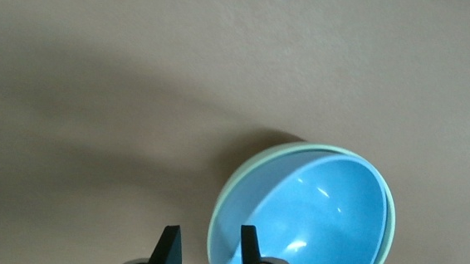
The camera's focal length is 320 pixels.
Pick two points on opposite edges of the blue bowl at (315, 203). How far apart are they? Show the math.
True size ≈ 12.7 cm
Edges: (208, 243), (387, 201)
Size in the image = √((387 − 208)² + (243 − 201)²) = 184 px
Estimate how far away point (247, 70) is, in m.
0.24
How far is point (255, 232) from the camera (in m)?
0.15
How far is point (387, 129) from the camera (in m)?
0.27
